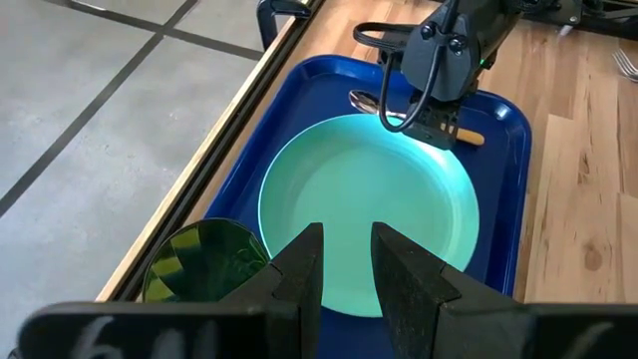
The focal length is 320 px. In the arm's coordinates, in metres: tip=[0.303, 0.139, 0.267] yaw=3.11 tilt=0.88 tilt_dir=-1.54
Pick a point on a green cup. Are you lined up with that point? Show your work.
Green cup: at (211, 255)
Where the gripper would land if lowered vertically: (350, 330)
Gap right in the image ≈ -0.118 m
Gap up in the image ≈ 0.048 m
Image right, in the arm's axes = (cos(yaw), sin(yaw)) = (cos(3.11), sin(3.11)) = (-1.000, 0.032)
Image up, in the arm's axes = (-sin(yaw), cos(yaw)) = (-0.032, -1.000)
Move = gap right * image right + gap up * image up = -0.118 * (-1.000, 0.032) + 0.048 * (-0.032, -1.000) = (0.116, -0.052) m
New position = tip + move = (0.303, 0.139) + (0.116, -0.052) = (0.419, 0.087) m
Distance to move = sqrt(0.116^2 + (-0.052)^2) = 0.127 m
Lined up (within 0.02 m)? 0.127 >= 0.02, so no
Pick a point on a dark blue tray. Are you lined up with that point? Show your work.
Dark blue tray: at (311, 99)
Where the gripper would land if lowered vertically: (350, 330)
Gap right in the image ≈ -0.046 m
Gap up in the image ≈ 0.328 m
Image right, in the arm's axes = (cos(yaw), sin(yaw)) = (cos(3.11), sin(3.11)) = (-1.000, 0.032)
Image up, in the arm's axes = (-sin(yaw), cos(yaw)) = (-0.032, -1.000)
Move = gap right * image right + gap up * image up = -0.046 * (-1.000, 0.032) + 0.328 * (-0.032, -1.000) = (0.036, -0.329) m
New position = tip + move = (0.303, 0.139) + (0.036, -0.329) = (0.339, -0.190) m
Distance to move = sqrt(0.036^2 + (-0.329)^2) = 0.331 m
Lined up (within 0.02 m)? 0.331 >= 0.02, so no
